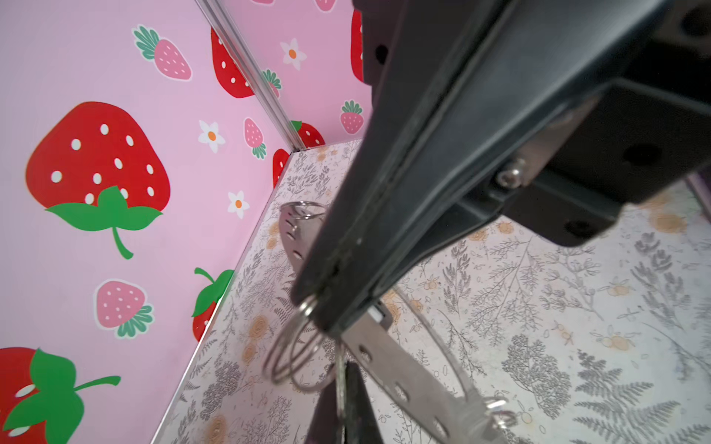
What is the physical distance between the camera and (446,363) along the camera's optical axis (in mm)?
309

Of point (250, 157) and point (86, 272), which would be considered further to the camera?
point (250, 157)

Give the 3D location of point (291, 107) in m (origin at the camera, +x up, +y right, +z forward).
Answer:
(0.330, -0.150, 0.697)

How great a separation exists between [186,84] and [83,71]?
15.7 cm

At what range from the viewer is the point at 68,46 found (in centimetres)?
35.3

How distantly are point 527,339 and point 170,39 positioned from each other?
2.420 feet

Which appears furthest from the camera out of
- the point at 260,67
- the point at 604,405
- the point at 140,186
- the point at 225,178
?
the point at 260,67

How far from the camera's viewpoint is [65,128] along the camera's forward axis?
13.70 inches

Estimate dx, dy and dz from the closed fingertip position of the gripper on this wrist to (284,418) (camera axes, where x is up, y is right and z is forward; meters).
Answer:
(-0.190, -0.083, 0.252)

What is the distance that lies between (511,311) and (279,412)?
338mm

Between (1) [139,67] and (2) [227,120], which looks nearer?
(1) [139,67]

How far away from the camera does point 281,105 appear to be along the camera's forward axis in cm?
69.8

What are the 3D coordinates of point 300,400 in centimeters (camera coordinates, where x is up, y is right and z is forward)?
(-22.1, -6.3, 35.1)

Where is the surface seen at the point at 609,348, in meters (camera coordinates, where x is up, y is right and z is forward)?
(-0.112, 0.277, 0.260)

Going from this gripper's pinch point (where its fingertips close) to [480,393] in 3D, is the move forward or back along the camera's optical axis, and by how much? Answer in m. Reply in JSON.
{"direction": "forward", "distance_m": 0.184}

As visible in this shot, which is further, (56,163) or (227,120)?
(227,120)

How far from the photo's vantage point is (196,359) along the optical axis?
463 millimetres

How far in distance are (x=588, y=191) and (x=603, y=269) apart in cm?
32.7

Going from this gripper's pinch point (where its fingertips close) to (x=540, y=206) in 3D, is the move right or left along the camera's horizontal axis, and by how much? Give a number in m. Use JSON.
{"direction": "right", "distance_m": 0.066}

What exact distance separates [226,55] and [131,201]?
0.389 meters

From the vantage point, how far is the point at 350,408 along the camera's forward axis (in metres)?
0.070

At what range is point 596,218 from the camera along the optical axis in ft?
0.244

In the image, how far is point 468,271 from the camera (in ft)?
1.172

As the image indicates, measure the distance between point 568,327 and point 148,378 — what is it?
2.041 feet

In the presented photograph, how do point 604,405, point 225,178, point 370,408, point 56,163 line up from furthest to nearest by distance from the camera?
point 225,178
point 56,163
point 604,405
point 370,408

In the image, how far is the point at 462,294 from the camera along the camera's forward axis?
343 millimetres

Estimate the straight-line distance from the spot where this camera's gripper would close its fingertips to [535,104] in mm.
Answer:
94
